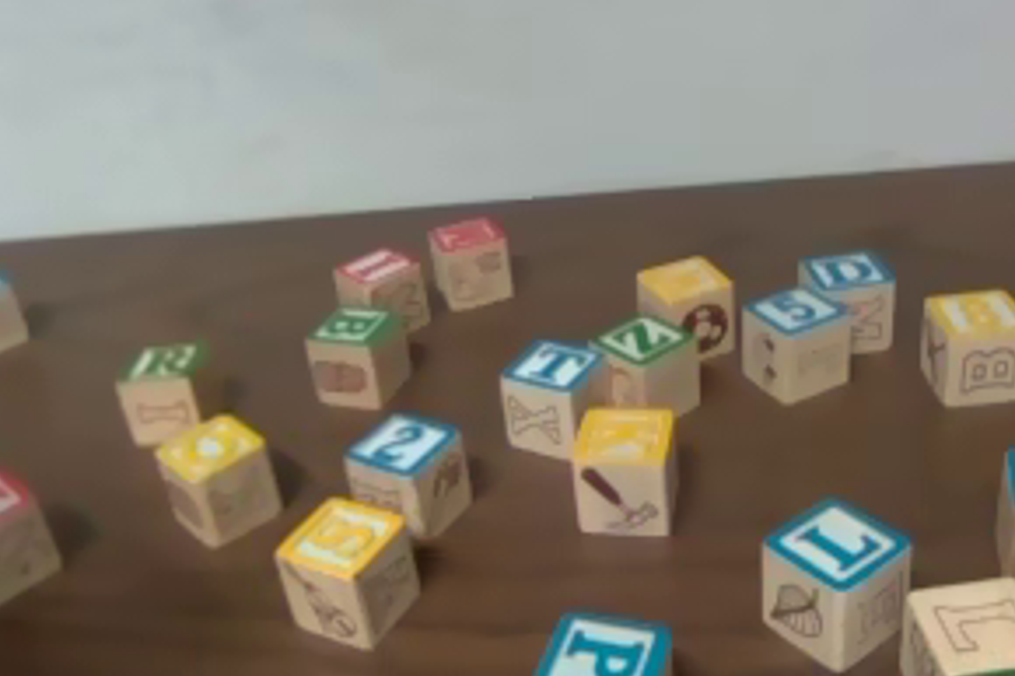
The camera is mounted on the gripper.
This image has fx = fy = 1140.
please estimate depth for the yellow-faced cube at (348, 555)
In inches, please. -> Around 13.2 in.
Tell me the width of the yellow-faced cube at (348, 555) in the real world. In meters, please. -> Around 0.047 m.
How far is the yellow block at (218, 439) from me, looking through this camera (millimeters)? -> Around 396 mm.
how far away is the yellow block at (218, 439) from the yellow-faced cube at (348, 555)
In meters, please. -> Around 0.087 m.
